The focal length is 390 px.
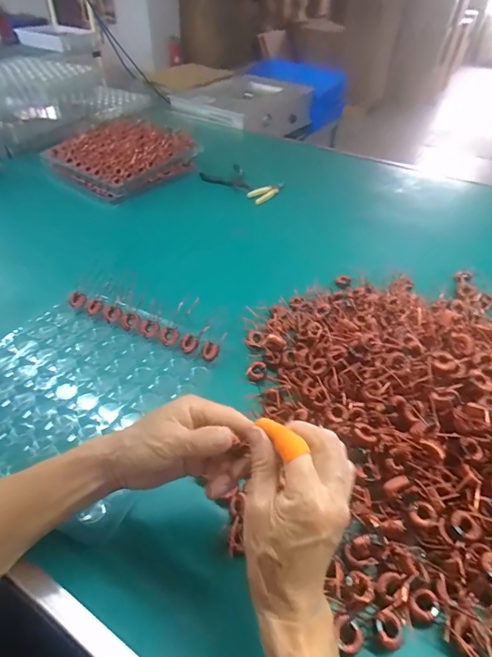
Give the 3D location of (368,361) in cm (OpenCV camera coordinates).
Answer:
(14.2, 3.8, 44.9)

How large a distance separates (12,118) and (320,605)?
3.692 ft

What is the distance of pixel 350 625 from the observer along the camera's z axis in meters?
0.319

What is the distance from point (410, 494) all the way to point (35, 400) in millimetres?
430

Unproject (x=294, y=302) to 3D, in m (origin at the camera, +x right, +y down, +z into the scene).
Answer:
(0.079, -0.043, 0.634)

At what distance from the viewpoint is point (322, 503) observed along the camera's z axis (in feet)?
0.806

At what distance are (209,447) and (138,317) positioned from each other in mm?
309

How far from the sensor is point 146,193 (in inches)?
34.92

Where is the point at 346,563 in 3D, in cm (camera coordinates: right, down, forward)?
(9.4, 21.8, 35.9)

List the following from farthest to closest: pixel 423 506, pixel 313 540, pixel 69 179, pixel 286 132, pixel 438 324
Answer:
pixel 286 132 → pixel 69 179 → pixel 438 324 → pixel 423 506 → pixel 313 540

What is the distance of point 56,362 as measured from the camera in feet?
1.661

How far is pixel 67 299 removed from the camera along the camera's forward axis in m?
0.583

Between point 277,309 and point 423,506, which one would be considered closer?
point 423,506

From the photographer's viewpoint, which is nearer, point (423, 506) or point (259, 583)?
point (259, 583)

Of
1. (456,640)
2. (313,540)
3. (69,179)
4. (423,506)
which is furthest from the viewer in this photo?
(69,179)

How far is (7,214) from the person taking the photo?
3.185 ft

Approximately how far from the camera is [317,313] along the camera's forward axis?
554 mm

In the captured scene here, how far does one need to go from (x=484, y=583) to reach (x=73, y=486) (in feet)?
1.180

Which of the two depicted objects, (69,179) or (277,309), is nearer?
(277,309)

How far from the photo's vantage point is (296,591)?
249 millimetres

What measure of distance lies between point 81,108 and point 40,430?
1097 millimetres

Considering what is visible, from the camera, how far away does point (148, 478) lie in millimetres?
331

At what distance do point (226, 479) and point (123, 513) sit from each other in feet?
0.471
